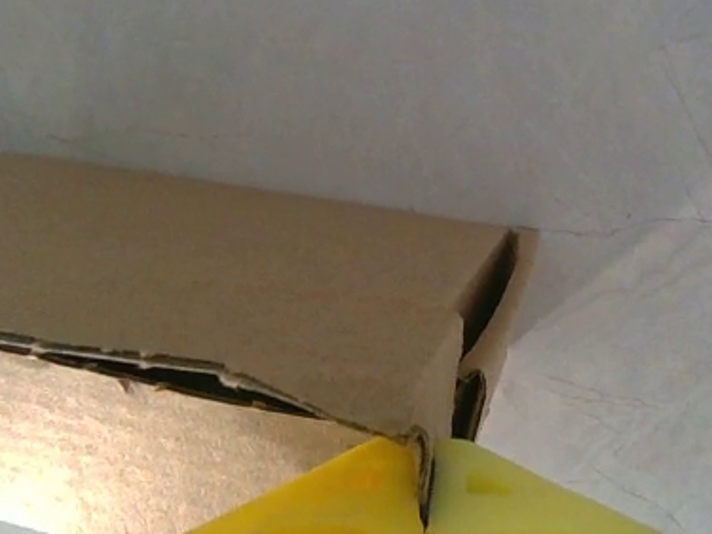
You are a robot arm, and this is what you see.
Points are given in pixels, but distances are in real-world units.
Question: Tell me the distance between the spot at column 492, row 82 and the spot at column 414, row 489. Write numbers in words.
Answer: Eighteen centimetres.

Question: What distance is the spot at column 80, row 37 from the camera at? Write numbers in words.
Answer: Twenty-eight centimetres.

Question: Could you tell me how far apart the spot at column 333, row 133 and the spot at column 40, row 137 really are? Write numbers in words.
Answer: Twelve centimetres.

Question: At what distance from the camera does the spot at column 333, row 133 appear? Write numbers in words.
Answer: Twenty-six centimetres.

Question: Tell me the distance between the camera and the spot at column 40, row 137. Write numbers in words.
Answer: Twenty-nine centimetres.

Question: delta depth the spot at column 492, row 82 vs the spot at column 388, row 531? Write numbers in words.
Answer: Sixteen centimetres.

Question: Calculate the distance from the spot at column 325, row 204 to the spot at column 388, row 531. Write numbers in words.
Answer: Eighteen centimetres.

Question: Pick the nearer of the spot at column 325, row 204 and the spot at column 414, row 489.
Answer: The spot at column 414, row 489.

